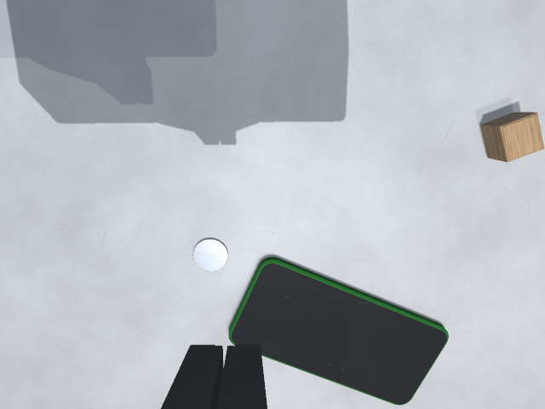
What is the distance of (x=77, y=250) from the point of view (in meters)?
0.255

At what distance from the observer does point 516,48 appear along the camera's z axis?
23.1 cm

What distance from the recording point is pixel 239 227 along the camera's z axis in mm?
254

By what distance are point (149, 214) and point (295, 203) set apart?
9.7 cm

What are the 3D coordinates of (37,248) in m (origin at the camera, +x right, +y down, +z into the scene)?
(-0.159, 0.030, 0.254)

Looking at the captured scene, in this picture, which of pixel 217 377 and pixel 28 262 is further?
pixel 28 262

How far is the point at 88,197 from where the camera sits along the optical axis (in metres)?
0.246

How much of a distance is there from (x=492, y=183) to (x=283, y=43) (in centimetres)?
16.5

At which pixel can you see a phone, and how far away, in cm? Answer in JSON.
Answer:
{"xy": [336, 331], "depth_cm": 26.7}

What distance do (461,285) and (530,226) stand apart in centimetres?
6.1

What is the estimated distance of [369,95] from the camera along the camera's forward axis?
0.772ft

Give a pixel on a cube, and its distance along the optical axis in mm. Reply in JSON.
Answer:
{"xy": [512, 136], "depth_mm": 221}

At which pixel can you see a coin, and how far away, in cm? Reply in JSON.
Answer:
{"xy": [210, 255], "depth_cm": 25.6}

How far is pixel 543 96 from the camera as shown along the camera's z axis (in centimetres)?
23.8

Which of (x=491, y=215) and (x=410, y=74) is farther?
(x=491, y=215)

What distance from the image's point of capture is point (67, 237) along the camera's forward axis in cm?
25.2

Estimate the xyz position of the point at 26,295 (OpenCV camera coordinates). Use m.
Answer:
(-0.172, 0.063, 0.262)

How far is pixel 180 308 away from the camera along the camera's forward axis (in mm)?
268

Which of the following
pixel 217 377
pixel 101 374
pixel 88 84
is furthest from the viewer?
pixel 101 374
